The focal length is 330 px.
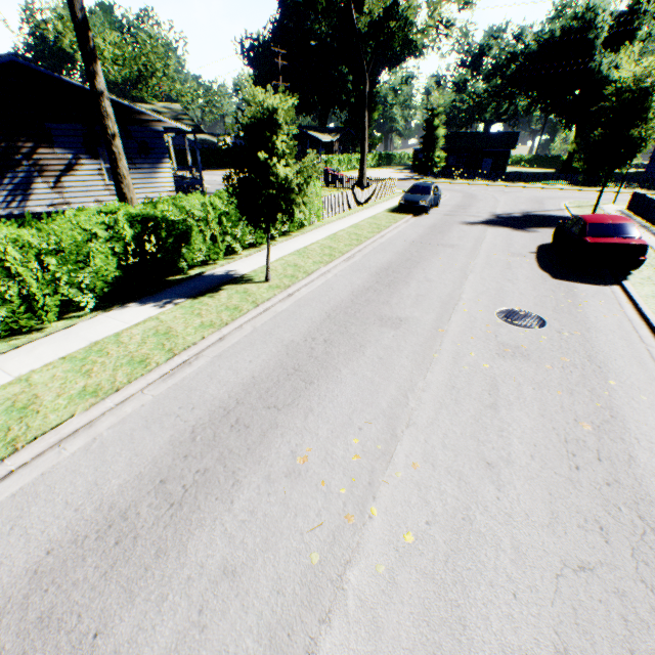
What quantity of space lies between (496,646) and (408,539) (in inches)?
41.3

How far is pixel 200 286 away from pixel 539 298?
9927 millimetres

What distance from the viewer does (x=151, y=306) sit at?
27.9 feet

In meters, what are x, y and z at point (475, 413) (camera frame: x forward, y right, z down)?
(5.33, 2.41, 1.41)

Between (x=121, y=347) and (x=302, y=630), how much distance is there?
6.03 metres

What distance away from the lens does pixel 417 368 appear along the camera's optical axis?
6.39m

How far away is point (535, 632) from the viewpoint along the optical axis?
9.64ft

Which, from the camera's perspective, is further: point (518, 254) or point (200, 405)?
point (518, 254)

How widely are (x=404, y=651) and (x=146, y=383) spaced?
5268mm

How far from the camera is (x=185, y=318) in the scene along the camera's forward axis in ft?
25.9

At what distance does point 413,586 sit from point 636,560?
95.7 inches

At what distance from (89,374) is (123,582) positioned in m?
3.97

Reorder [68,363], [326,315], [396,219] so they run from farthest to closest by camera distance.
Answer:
[396,219] → [326,315] → [68,363]

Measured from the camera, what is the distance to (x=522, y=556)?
11.4 ft

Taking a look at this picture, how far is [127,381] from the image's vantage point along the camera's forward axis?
582 centimetres

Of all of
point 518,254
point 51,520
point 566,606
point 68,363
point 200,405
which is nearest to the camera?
point 566,606

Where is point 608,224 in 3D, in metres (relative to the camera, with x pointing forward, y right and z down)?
(11.06, 9.49, -3.47)

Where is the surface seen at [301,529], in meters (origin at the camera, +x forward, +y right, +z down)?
(3.71, -0.30, 2.29)

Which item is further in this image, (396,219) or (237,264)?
(396,219)

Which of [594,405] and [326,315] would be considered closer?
[594,405]

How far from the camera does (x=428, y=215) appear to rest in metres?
20.6

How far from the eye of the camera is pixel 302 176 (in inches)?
357

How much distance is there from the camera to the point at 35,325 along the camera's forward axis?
23.9 feet
